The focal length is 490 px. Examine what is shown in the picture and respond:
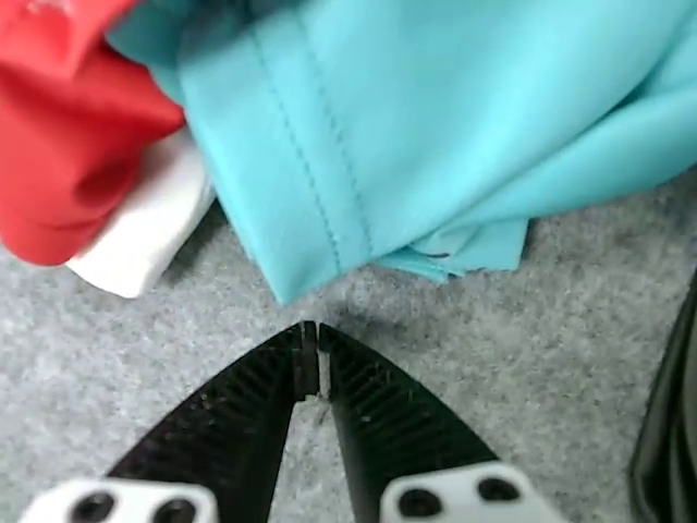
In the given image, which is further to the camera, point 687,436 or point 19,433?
point 19,433

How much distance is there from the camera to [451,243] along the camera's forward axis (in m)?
0.12

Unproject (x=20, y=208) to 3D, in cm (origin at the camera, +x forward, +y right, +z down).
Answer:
(10.7, -6.7, -1.0)

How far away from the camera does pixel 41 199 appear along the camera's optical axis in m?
0.10

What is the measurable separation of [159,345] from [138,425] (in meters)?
0.03

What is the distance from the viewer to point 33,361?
0.15m

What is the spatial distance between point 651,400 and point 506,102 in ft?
0.30

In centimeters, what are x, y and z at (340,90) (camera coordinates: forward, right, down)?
(8.0, 0.1, -2.6)

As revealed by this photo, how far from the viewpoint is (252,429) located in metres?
0.09

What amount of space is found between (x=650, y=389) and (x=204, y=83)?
12.9cm

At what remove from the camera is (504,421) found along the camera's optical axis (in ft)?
0.44

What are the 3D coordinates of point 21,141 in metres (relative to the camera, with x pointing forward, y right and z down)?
(0.095, -0.060, -0.022)

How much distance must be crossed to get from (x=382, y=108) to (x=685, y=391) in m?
0.11

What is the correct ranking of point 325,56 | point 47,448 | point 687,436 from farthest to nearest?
point 47,448 > point 687,436 > point 325,56

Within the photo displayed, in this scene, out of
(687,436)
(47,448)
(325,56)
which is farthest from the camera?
(47,448)

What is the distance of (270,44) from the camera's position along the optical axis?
78 mm

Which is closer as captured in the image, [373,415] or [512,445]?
[373,415]

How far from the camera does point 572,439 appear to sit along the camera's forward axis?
13.1cm

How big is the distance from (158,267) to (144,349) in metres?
0.03

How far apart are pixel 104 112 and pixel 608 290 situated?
12.6 centimetres

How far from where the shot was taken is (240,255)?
141 millimetres

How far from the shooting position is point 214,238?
0.14m

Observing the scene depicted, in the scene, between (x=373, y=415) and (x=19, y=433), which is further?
(x=19, y=433)
